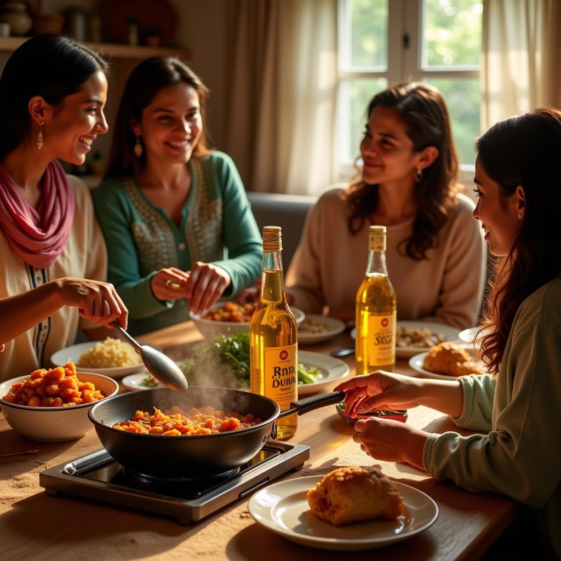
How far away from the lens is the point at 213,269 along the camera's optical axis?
2127mm

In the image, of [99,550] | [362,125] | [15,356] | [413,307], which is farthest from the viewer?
[362,125]

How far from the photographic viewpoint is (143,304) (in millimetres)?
2391

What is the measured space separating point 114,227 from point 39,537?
1.68 m

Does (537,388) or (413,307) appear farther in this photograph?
(413,307)

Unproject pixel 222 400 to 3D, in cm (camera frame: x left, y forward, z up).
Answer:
(11, 137, -22)

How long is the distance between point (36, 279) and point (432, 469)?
1309 millimetres

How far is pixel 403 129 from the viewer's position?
2.61m

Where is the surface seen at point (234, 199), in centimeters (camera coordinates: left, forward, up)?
(18, 294, 32)

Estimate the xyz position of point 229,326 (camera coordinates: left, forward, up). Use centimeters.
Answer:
(14, 210, -13)

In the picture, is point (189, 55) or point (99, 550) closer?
point (99, 550)

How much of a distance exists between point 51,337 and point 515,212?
4.66ft

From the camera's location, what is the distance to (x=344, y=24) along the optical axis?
4.72 metres

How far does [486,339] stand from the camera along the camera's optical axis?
1471 millimetres

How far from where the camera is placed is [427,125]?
263 centimetres

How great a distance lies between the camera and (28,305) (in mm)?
1511

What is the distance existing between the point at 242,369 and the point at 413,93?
1.35 m

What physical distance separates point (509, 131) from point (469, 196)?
9.11 feet

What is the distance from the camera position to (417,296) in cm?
263

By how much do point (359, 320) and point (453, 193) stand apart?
111cm

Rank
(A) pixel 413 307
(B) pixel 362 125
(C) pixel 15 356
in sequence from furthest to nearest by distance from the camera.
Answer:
(B) pixel 362 125, (A) pixel 413 307, (C) pixel 15 356

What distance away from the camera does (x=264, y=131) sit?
4992mm
